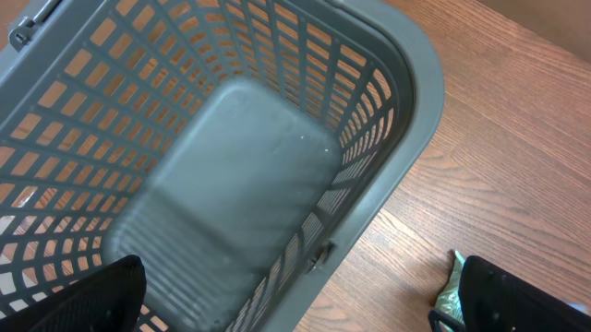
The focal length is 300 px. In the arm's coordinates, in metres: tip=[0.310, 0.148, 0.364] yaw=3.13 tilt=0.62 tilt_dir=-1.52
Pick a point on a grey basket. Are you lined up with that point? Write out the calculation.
Grey basket: at (305, 78)
Going straight down, the gripper lands at: (306, 227)
Gap right in the image ≈ 0.000 m
Gap up in the image ≈ 0.178 m
Image right, in the arm's axes = (cos(yaw), sin(yaw)) = (cos(3.13), sin(3.13)) = (-1.000, 0.012)
Image up, in the arm's axes = (-sin(yaw), cos(yaw)) = (-0.012, -1.000)
Move = gap right * image right + gap up * image up = 0.000 * (-1.000, 0.012) + 0.178 * (-0.012, -1.000) = (-0.002, -0.178) m
Target = tip + move = (0.310, 0.148) + (-0.002, -0.178) = (0.308, -0.030) m
Length of the move = sqrt((-0.002)^2 + (-0.178)^2) = 0.178 m
Lined up (within 0.02 m)? 0.178 >= 0.02, so no
